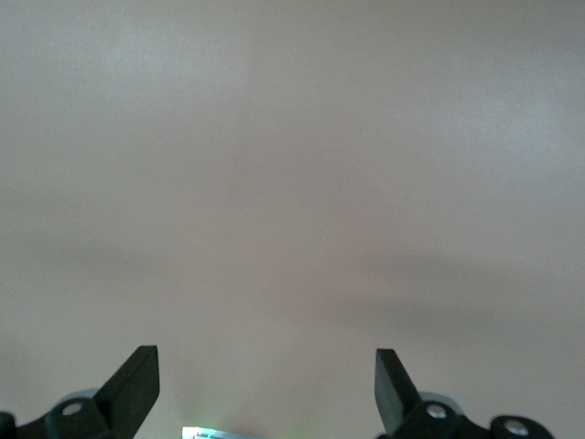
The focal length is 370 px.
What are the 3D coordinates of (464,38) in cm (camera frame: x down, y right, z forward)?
(-25.0, 23.8, 50.7)

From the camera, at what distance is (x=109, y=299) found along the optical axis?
0.604 m

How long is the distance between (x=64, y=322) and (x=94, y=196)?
0.227 meters

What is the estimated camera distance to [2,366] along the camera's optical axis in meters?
0.636

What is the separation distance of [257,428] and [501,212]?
1.782 feet

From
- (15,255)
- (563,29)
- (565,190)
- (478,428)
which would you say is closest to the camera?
(478,428)

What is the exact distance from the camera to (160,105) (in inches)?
21.24

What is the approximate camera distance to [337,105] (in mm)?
531

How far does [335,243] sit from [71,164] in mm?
422

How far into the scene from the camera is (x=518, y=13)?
0.498 m

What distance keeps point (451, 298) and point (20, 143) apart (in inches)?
27.85

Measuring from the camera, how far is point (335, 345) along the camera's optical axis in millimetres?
607

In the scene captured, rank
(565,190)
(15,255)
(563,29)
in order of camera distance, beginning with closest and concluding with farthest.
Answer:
(563,29) < (565,190) < (15,255)

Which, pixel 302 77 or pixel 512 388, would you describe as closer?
pixel 302 77

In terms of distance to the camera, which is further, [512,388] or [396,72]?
[512,388]

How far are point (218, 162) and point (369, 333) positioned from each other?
1.192ft

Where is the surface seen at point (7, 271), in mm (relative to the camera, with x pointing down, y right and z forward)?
(85, -466, 600)

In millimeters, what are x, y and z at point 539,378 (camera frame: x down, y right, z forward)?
(264, 410, 603)

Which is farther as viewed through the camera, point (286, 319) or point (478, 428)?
point (286, 319)

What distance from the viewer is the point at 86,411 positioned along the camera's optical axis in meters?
0.107

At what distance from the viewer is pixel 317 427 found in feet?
2.100

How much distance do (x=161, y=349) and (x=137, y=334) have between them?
47 millimetres

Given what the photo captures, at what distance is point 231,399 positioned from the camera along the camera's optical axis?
635 mm
